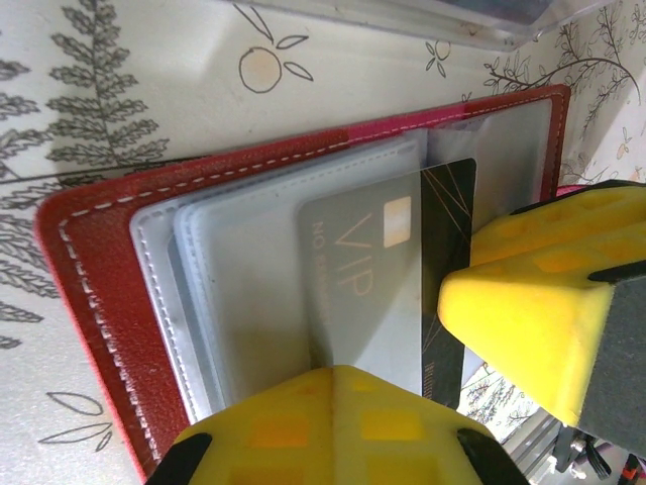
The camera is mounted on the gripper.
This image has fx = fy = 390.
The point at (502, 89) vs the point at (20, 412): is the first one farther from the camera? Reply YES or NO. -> YES
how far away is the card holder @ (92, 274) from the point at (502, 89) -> 120 millimetres
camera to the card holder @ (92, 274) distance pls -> 63 millimetres
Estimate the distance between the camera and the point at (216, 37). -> 65 millimetres
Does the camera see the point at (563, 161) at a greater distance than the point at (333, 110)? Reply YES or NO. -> YES
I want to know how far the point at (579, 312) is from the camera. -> 76 millimetres
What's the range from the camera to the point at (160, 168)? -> 65 millimetres
